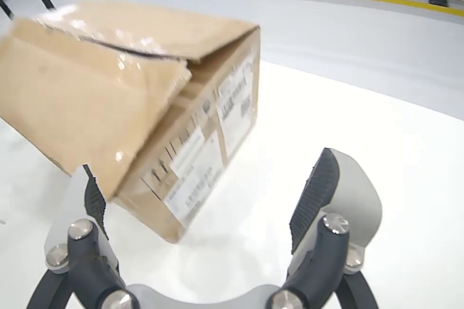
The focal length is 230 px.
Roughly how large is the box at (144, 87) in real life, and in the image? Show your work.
Real size ~ 31.5 cm
Opposite edges: (38, 15), (236, 149)
Apparent size = sqrt((236 - 38)**2 + (149 - 15)**2) = 239 px
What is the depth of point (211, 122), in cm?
24.8
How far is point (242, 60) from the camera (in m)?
0.250
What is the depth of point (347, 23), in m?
1.456
